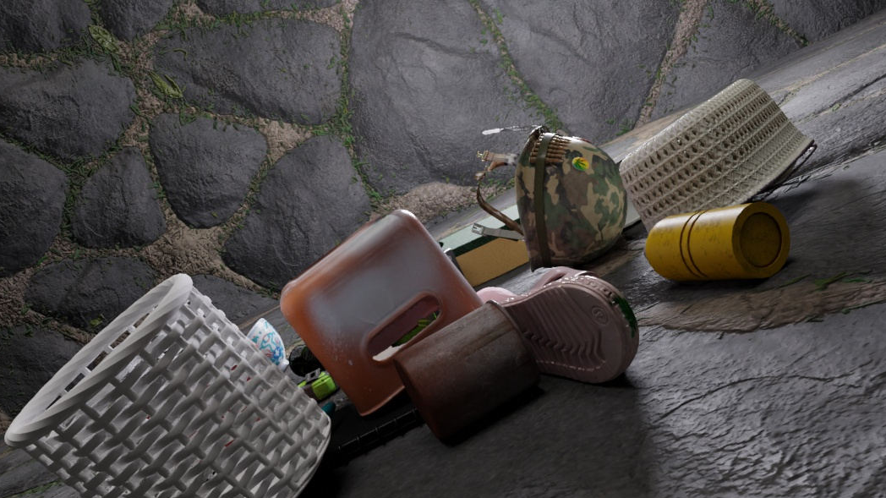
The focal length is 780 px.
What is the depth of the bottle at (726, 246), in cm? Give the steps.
Edge pixels: (645, 245), (790, 240)
Physical size across the view ≈ 14.5 cm
Size in the image = √((790 − 645)² + (245 − 240)²) = 145 px
Depth = focal length × physical size / size in the image = 780 × 14.5 / 145 = 78.0 cm
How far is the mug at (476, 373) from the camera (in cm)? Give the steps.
Edge pixels: (414, 404), (524, 339)
Physical size across the view ≈ 11.8 cm
Size in the image = √((524 − 414)² + (404 − 339)²) = 128 px
Depth = focal length × physical size / size in the image = 780 × 11.8 / 128 = 71.9 cm
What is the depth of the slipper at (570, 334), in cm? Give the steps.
Edge pixels: (549, 282), (611, 381)
Physical size across the view ≈ 10.5 cm
Size in the image = √((611 − 549)² + (381 − 282)²) = 117 px
Depth = focal length × physical size / size in the image = 780 × 10.5 / 117 = 70.0 cm
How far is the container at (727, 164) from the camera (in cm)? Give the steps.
Edge pixels: (636, 210), (785, 114)
Physical size across the view ≈ 21.6 cm
Size in the image = √((785 − 636)² + (210 − 114)²) = 177 px
Depth = focal length × physical size / size in the image = 780 × 21.6 / 177 = 95.2 cm
